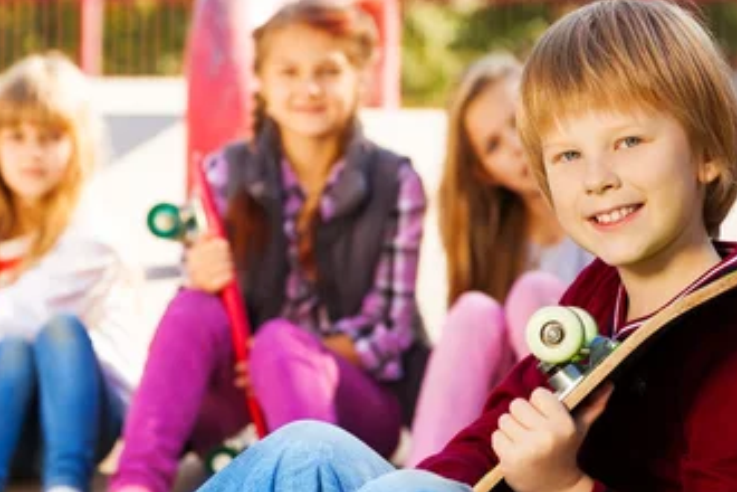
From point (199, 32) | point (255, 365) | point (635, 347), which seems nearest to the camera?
point (635, 347)

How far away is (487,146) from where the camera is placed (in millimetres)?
3825

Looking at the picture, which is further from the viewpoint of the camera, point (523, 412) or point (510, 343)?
point (510, 343)

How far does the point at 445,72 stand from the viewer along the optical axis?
1956 cm

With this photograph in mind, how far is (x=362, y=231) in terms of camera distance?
3833mm

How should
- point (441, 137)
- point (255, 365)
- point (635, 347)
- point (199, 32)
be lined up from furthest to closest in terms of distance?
point (441, 137), point (199, 32), point (255, 365), point (635, 347)

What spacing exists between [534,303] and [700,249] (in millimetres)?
1315

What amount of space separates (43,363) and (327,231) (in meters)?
0.68

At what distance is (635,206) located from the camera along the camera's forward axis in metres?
2.12

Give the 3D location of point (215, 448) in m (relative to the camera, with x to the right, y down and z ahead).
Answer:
(-0.33, 0.44, 3.80)

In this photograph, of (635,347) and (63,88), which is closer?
(635,347)

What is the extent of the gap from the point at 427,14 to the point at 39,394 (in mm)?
15374

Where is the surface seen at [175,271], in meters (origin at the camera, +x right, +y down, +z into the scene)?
(-0.60, 0.08, 5.47)

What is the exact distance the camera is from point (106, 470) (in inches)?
168

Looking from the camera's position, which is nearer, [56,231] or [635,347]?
[635,347]

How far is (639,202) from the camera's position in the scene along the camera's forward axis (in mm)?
2117

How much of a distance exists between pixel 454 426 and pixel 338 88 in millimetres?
839

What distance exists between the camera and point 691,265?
2175mm

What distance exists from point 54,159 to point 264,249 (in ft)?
1.78

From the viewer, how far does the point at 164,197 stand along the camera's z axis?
6125 millimetres

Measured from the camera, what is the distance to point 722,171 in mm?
2149

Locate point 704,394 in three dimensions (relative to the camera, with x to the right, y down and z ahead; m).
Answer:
(0.38, 0.17, 1.99)

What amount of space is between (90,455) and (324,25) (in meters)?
1.05
